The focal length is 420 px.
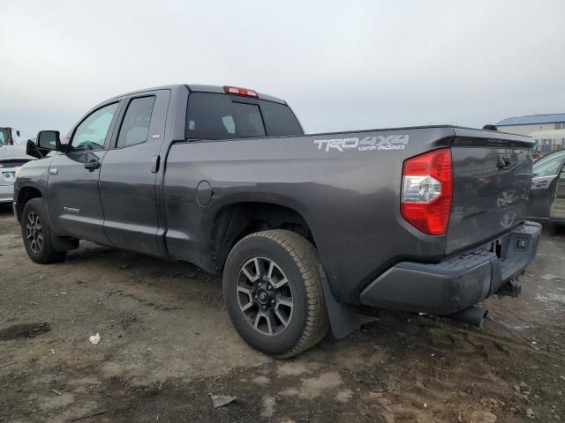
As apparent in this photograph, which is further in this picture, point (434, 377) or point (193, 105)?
point (193, 105)

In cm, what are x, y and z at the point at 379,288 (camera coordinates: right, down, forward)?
(53, 42, 229)

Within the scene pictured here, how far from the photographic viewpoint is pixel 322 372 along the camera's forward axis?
2.67 metres

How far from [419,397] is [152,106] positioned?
10.2 feet

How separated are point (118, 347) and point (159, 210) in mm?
1089

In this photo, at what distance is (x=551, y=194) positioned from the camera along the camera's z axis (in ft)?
19.9

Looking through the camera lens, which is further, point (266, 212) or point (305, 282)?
point (266, 212)

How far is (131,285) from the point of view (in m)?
4.46

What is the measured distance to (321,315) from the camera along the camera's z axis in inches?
101

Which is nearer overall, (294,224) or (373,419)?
(373,419)

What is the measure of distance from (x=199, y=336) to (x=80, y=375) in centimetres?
85

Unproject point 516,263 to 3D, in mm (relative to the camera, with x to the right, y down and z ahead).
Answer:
(1566, 346, 2812)

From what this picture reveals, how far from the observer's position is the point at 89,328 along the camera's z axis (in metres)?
3.38

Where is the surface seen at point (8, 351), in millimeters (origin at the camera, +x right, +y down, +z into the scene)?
(-1958, 999, 2996)

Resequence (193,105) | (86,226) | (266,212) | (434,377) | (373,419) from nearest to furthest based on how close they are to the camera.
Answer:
1. (373,419)
2. (434,377)
3. (266,212)
4. (193,105)
5. (86,226)

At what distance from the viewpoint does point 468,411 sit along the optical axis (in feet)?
7.34

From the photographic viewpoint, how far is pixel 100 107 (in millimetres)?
4430

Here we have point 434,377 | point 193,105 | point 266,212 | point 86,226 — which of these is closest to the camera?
point 434,377

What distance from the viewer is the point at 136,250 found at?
3.78m

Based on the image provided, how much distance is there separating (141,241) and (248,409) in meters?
1.88

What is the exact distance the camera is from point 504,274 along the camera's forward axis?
256 centimetres

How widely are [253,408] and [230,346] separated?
772 mm

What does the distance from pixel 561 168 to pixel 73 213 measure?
648 cm
